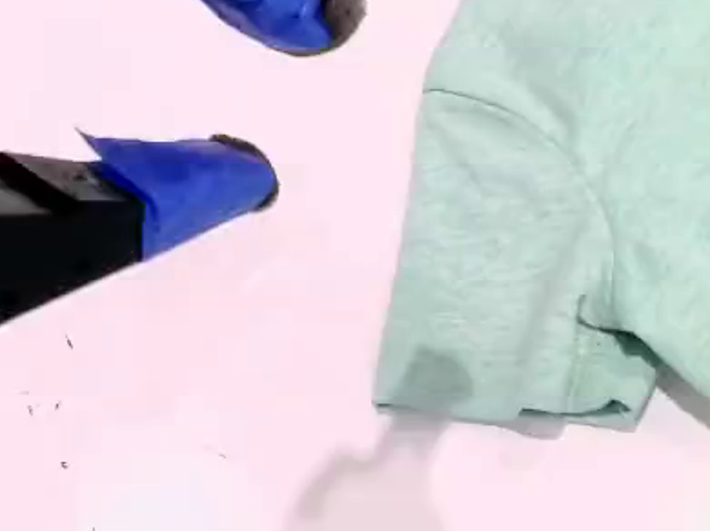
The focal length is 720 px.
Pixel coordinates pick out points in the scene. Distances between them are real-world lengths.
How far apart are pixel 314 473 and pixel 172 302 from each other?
2.61 inches

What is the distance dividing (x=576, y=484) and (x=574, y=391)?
16 mm

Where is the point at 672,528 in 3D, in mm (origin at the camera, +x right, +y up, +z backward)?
(51, -42, -119)

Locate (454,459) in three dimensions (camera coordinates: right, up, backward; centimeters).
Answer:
(1.9, -3.8, -14.3)

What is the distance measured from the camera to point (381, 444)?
15.2cm

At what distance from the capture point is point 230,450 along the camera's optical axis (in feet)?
0.57

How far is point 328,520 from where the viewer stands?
0.508 ft

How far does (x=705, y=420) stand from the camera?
0.398 ft

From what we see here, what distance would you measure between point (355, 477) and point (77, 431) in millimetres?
98

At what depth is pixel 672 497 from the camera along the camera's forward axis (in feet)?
0.40

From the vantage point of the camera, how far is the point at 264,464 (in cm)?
16.7

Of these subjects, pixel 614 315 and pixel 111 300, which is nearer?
pixel 614 315

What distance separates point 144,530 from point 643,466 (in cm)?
12.3

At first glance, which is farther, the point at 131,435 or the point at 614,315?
the point at 131,435

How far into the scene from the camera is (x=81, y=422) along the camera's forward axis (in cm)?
20.7

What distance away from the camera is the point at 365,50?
177mm

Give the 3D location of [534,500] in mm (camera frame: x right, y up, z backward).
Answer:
(32, -42, -133)

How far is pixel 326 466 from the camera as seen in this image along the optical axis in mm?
158

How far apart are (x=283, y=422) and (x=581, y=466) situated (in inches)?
2.66

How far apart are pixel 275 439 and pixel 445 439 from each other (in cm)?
4.3
